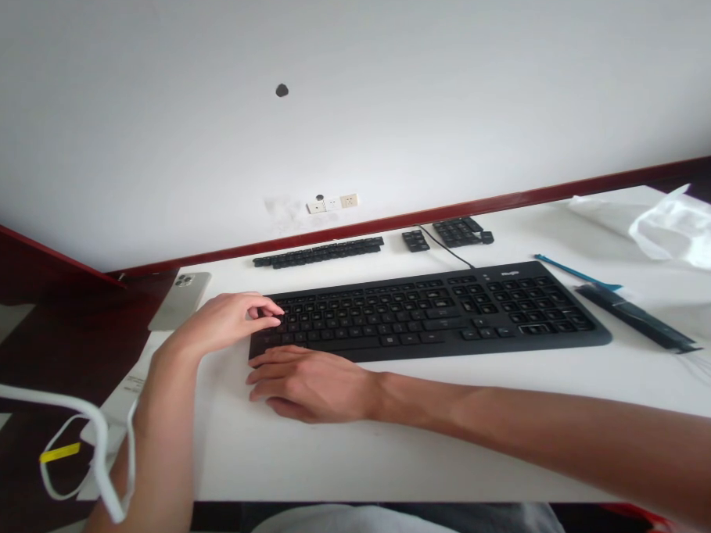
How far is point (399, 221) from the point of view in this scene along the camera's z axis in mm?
1383

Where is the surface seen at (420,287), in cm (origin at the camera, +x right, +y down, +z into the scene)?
(9.1, 4.1, 37.9)

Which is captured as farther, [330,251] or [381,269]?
[330,251]

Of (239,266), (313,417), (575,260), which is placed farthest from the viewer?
(239,266)

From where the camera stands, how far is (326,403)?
244mm

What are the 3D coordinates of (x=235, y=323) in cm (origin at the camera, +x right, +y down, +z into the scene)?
(-14.6, 9.1, 27.0)

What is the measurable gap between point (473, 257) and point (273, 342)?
13.73 inches

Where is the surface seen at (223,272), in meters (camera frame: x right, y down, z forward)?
(-0.272, 0.016, 0.459)

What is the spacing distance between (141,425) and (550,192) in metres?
1.73

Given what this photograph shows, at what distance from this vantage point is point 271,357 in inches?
11.40

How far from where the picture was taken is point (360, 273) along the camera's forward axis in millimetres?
411

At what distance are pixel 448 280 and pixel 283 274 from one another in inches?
10.67

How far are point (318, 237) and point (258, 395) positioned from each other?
1.16m

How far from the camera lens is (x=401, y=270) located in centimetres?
40.9

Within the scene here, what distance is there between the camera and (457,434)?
0.23m

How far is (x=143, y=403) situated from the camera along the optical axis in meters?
0.20

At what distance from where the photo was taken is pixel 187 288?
1.430 ft

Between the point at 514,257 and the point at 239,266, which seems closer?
the point at 514,257

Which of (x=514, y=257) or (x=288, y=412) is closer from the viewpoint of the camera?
(x=288, y=412)

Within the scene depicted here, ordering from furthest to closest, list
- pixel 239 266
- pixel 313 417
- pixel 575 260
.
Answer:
pixel 239 266 → pixel 575 260 → pixel 313 417

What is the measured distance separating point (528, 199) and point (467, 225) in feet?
3.75

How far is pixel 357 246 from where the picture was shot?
46.7 cm

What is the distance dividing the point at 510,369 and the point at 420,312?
0.11 meters
